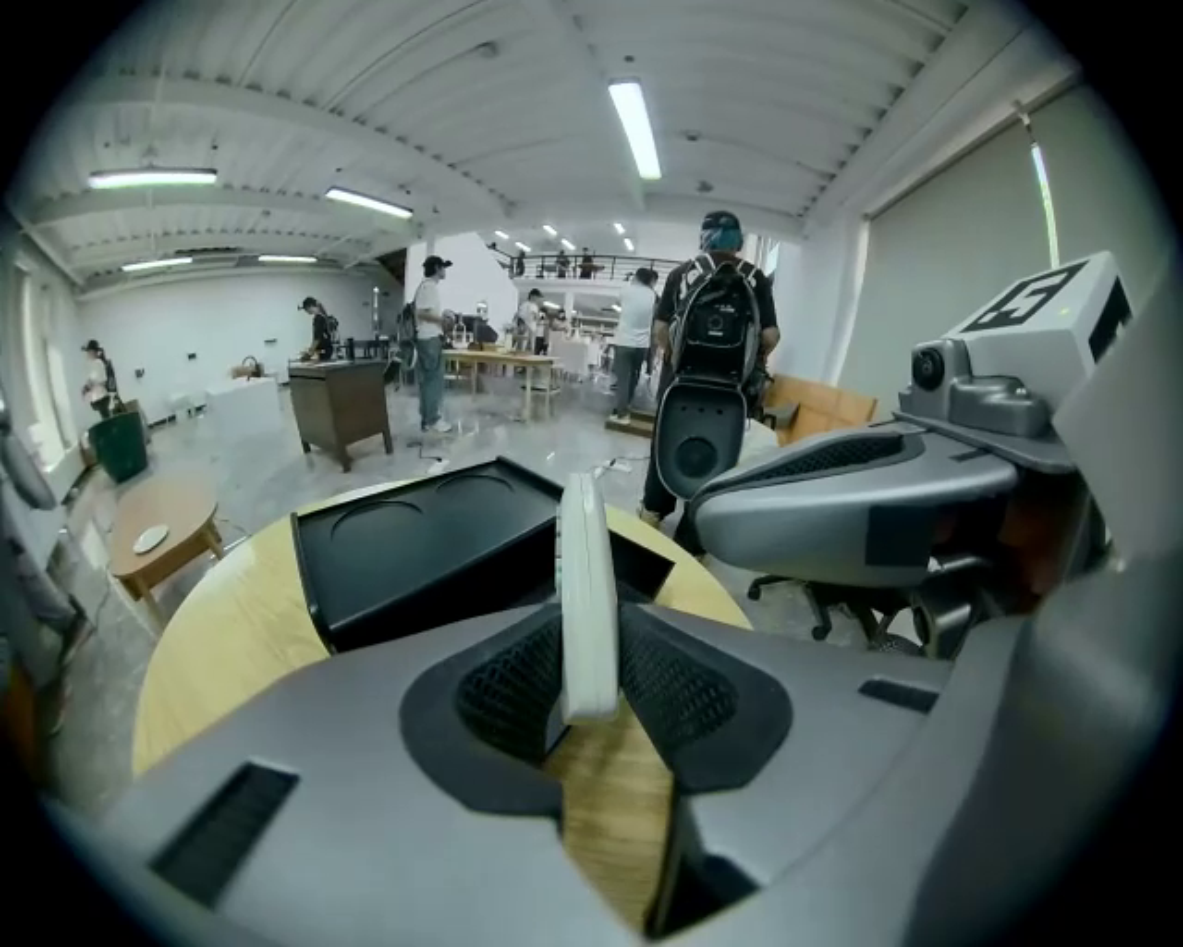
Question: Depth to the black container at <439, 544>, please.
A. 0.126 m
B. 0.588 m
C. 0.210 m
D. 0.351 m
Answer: C.

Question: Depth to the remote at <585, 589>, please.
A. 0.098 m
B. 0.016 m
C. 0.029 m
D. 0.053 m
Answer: A.

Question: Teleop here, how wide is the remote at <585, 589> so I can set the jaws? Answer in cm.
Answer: 2.0 cm.

